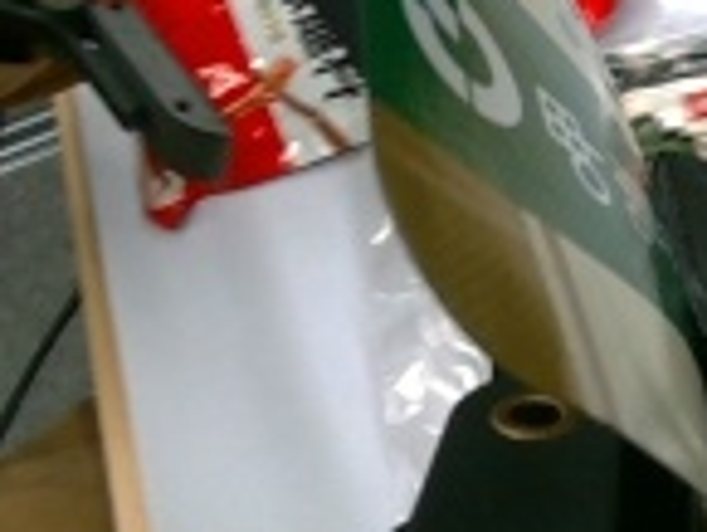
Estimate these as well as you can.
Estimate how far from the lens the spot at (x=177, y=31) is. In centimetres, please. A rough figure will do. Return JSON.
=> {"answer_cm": 45}
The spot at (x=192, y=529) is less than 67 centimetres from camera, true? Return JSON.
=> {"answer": true}
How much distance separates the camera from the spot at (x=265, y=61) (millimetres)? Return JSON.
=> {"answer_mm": 432}
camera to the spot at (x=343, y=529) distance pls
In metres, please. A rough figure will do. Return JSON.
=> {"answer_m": 0.33}
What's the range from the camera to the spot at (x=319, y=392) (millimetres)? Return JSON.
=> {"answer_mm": 354}
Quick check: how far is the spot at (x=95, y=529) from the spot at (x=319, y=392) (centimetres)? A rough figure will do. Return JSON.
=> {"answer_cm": 12}
